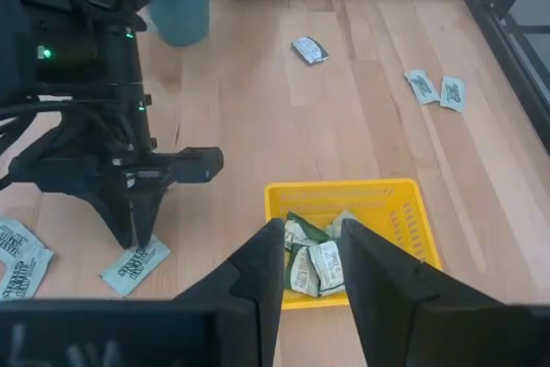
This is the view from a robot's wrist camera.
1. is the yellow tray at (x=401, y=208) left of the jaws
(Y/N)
N
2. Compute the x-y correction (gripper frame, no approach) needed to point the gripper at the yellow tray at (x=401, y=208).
116mm right; 90mm down
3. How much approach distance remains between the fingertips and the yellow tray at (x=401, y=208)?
216mm
